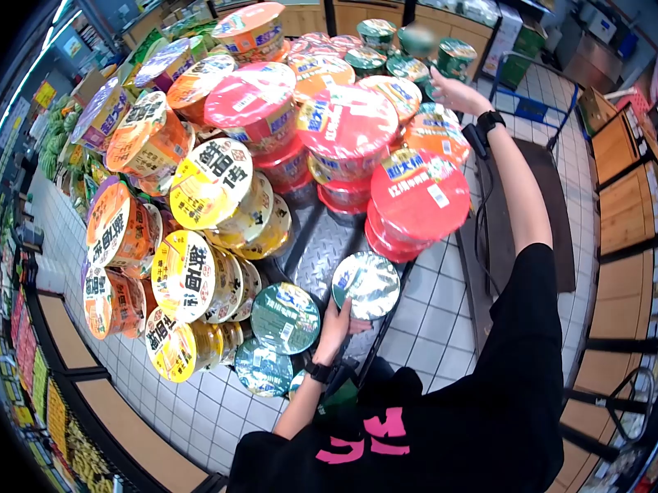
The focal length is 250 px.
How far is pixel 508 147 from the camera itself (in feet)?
0.940

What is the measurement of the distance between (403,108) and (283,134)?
10.23 inches

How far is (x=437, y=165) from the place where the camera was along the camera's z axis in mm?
349

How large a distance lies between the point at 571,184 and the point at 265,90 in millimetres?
2523

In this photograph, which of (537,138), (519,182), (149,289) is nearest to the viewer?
(519,182)

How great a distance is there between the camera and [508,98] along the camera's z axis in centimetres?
161.7

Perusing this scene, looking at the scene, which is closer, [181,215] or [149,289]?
[181,215]

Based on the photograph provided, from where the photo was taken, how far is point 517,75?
1.400 metres

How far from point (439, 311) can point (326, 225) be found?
1134 millimetres

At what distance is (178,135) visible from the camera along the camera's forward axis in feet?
1.107

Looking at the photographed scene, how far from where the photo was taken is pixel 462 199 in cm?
32.8

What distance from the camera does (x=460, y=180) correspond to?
0.336m

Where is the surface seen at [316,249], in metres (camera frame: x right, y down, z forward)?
(-0.030, 0.007, 0.625)

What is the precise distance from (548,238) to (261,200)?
1.479 ft

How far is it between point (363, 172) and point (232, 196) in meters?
0.201

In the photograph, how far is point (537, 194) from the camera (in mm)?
261

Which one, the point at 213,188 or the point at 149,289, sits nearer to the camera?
the point at 213,188

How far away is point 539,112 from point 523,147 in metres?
0.425

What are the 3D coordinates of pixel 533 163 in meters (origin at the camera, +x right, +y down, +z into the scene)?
(1.520, -0.627, 1.364)

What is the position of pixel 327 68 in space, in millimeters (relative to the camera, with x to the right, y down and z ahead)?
(-12, -373, 437)

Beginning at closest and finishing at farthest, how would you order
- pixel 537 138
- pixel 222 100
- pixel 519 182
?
1. pixel 519 182
2. pixel 222 100
3. pixel 537 138

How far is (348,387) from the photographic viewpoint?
1.573 ft
